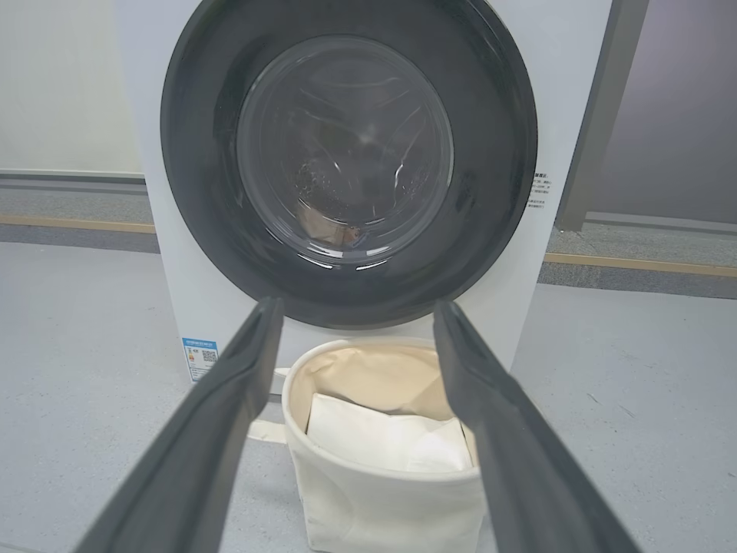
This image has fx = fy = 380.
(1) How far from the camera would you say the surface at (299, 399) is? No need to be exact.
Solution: 0.5 m
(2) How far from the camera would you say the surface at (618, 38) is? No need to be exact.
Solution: 1.2 m
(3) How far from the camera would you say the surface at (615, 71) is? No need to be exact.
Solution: 1.3 m
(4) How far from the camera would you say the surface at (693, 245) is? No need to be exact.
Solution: 1.3 m
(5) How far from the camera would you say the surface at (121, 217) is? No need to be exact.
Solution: 1.4 m
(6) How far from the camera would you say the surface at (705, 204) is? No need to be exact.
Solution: 1.4 m
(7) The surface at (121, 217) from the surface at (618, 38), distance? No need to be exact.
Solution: 1.9 m
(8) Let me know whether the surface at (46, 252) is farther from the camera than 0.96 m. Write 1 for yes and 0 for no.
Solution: 1
